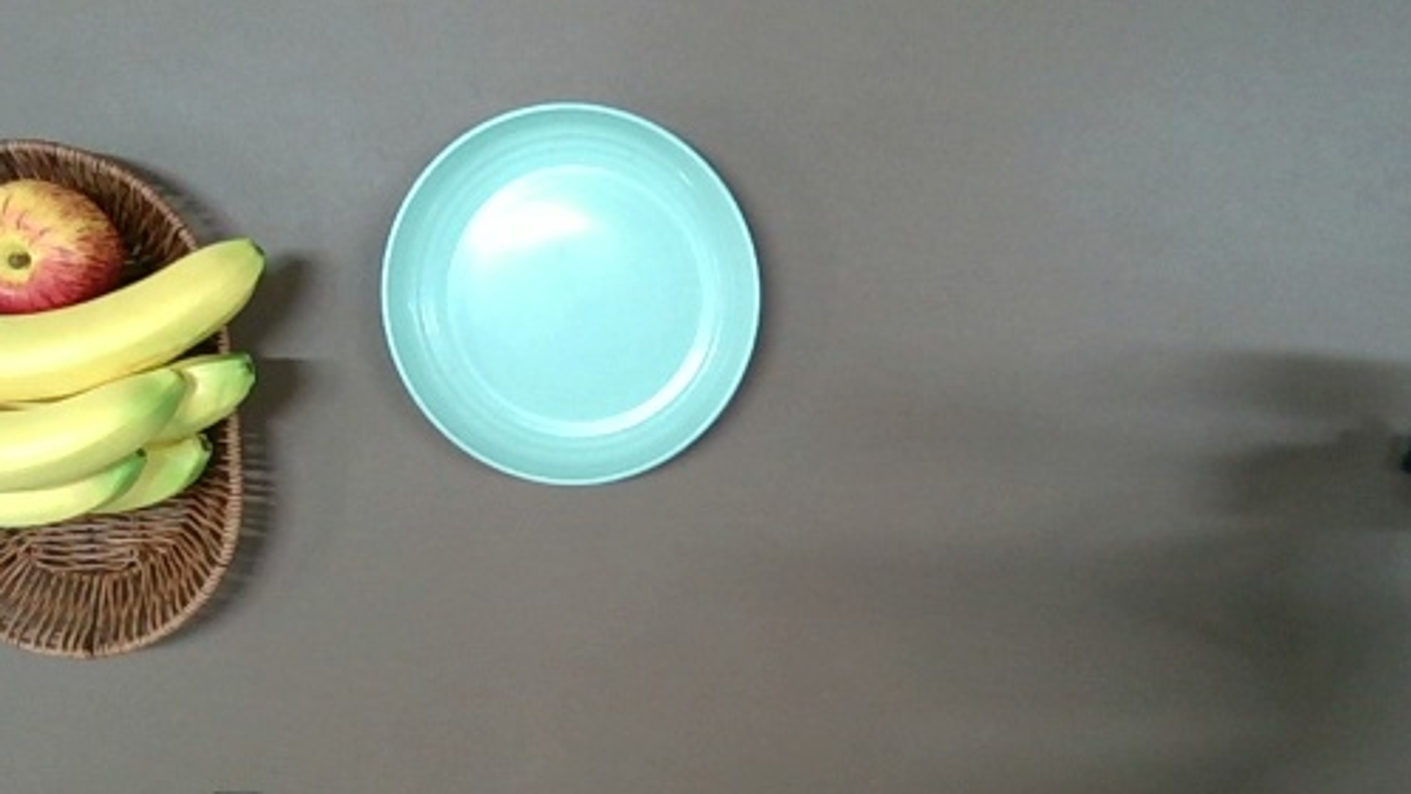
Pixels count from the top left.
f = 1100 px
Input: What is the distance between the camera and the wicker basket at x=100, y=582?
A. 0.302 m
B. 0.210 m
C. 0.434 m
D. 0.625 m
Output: D.
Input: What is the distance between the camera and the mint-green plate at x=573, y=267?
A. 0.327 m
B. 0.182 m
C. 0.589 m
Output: C.
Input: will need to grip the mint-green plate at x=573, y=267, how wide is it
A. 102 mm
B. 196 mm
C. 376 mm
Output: B.
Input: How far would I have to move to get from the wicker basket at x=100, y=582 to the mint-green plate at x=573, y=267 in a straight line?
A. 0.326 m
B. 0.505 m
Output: A.
